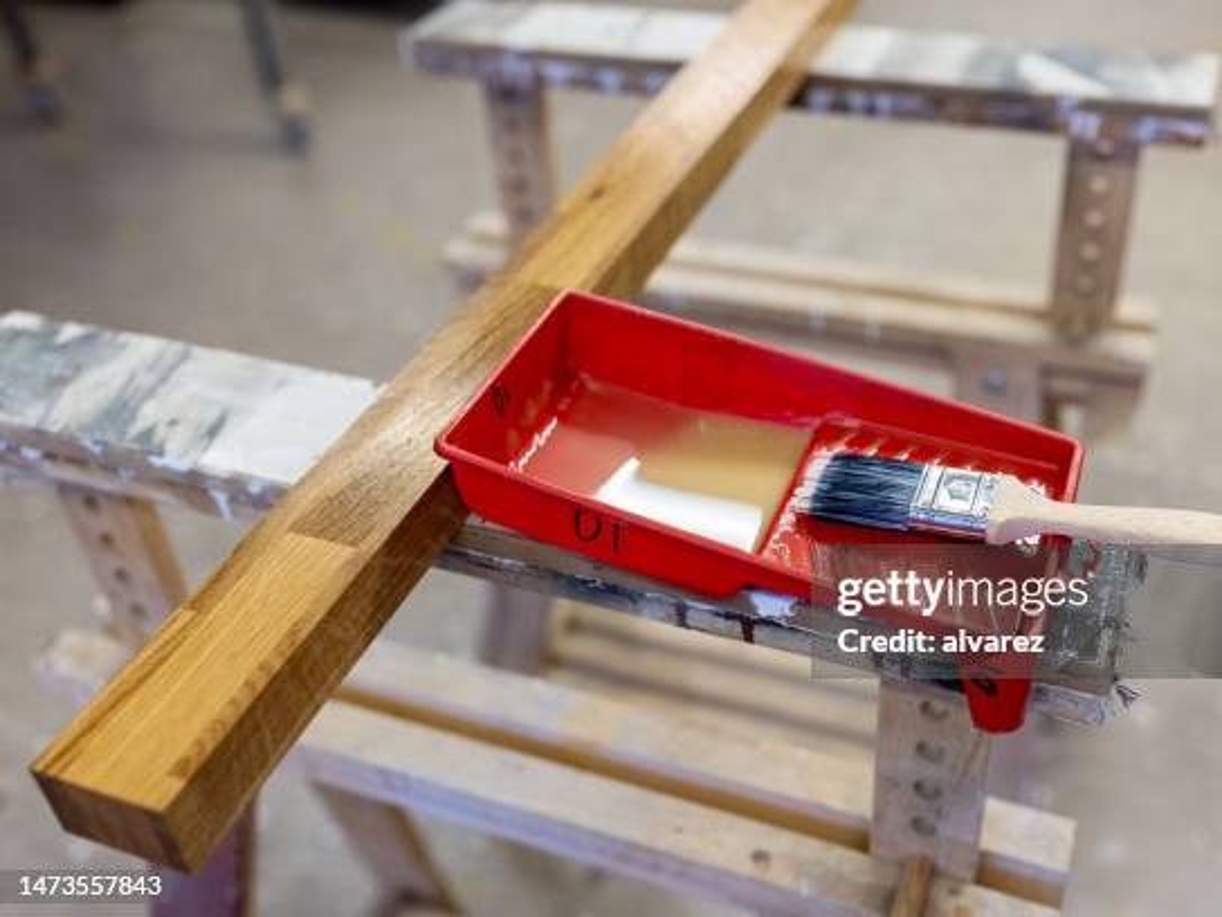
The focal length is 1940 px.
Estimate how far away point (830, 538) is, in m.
0.992
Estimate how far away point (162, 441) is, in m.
1.103
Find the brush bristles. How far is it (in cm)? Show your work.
Pixel: (861, 491)
Edge pixels: (798, 488), (915, 493)
Apparent size = √((915 - 798)² + (493 - 488)²) = 117 px
Physical size ≈ 5.9 cm
Distance from the camera = focal length · physical size / apparent size = 1940 · 5.9 / 117 = 97.8 cm
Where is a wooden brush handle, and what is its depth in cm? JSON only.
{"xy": [1142, 529], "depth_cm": 90.2}
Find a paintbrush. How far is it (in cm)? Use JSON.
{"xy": [1020, 511], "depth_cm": 93.0}
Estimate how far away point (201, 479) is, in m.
1.091
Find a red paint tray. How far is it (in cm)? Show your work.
Pixel: (697, 446)
Edge pixels: (441, 437), (1079, 464)
Apparent size = √((1079 - 441)² + (464 - 437)²) = 639 px
Physical size ≈ 34.7 cm
Distance from the camera = focal length · physical size / apparent size = 1940 · 34.7 / 639 = 105.3 cm
